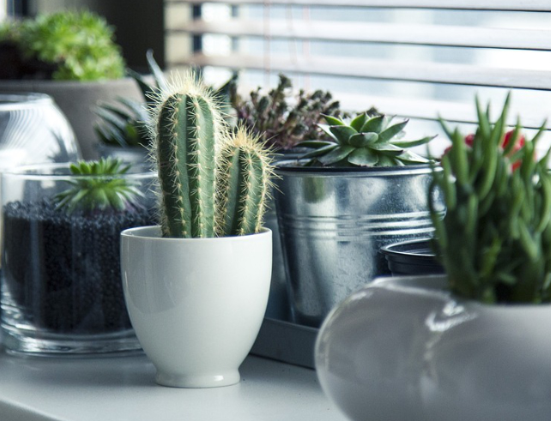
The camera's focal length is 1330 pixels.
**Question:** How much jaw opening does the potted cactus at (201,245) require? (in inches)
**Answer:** Approximately 3.6 inches.

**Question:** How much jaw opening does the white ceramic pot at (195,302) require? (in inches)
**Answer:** Approximately 3.5 inches.

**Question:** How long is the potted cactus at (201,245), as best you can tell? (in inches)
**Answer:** Approximately 7.4 inches.

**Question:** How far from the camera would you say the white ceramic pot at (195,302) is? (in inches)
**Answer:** Approximately 32.4 inches.

